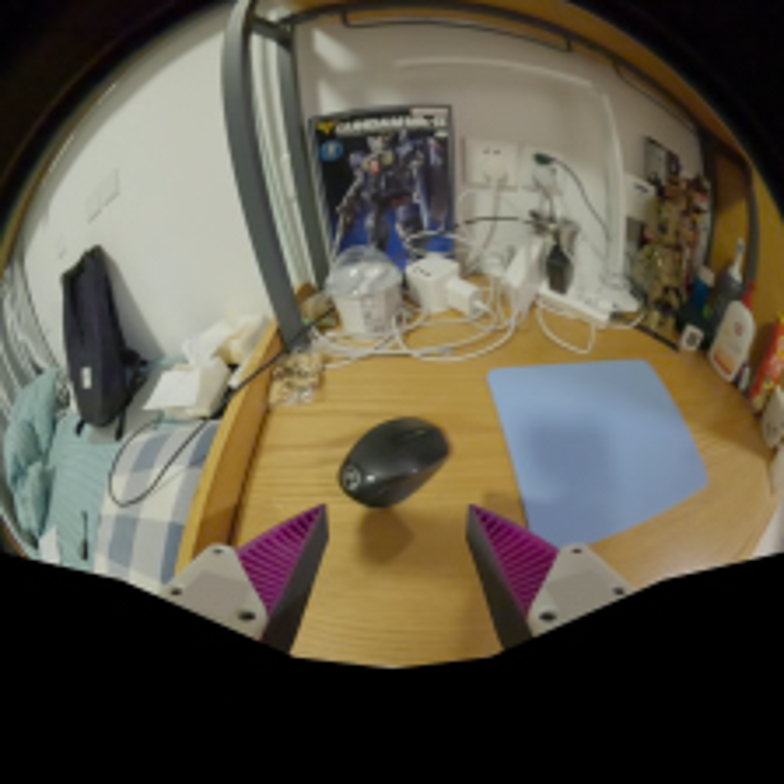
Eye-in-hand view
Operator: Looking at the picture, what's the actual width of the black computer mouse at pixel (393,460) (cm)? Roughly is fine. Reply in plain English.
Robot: The span of the black computer mouse at pixel (393,460) from edge to edge is 6 cm.
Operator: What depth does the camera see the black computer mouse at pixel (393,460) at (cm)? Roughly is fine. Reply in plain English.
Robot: The range from the camera to the black computer mouse at pixel (393,460) is 24 cm.
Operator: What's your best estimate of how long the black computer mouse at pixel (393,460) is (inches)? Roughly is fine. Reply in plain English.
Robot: Measured end to end, the black computer mouse at pixel (393,460) is approximately 4 in.
